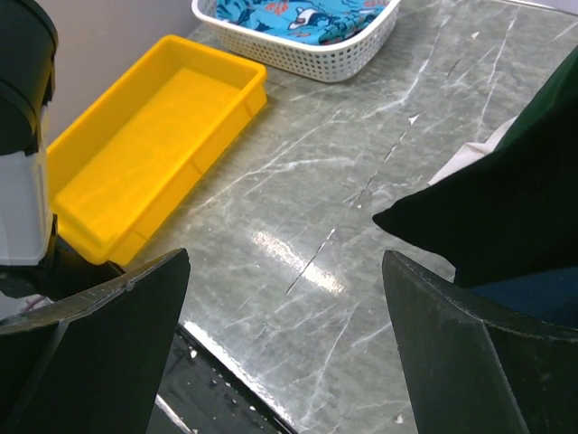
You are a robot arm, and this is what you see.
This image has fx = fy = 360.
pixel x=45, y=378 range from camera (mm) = 66
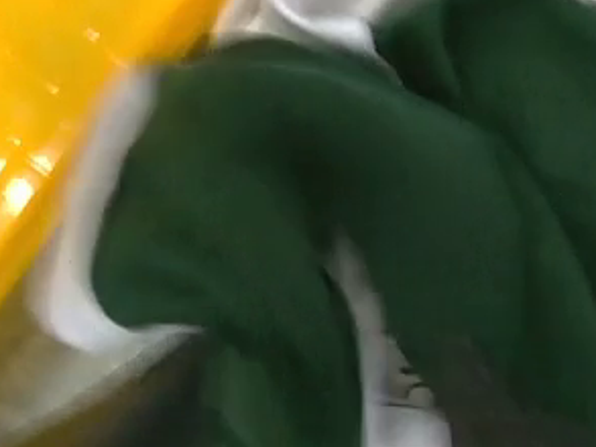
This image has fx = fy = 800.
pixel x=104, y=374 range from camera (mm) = 321
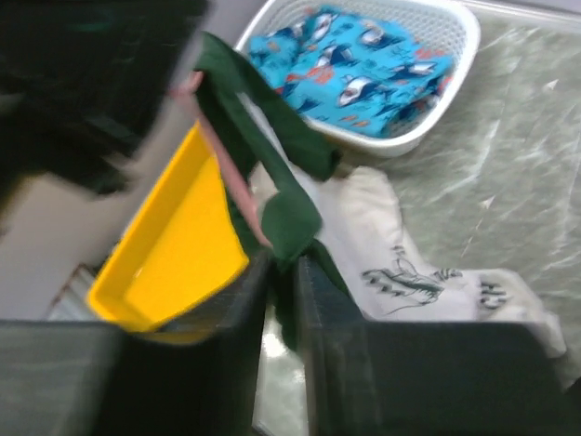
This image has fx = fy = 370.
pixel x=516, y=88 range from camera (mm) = 518
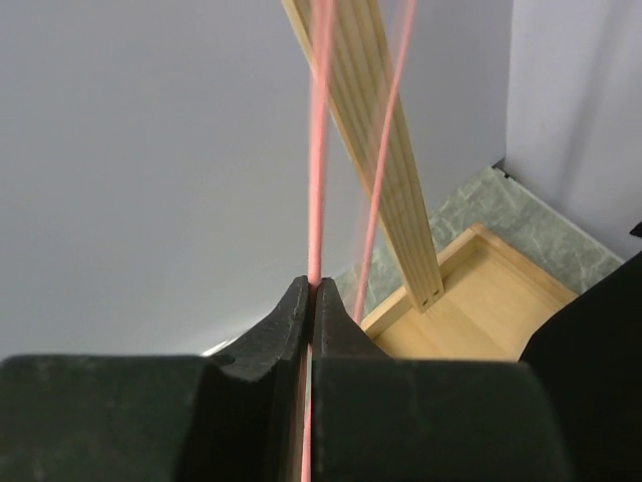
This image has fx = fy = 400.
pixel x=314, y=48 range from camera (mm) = 208
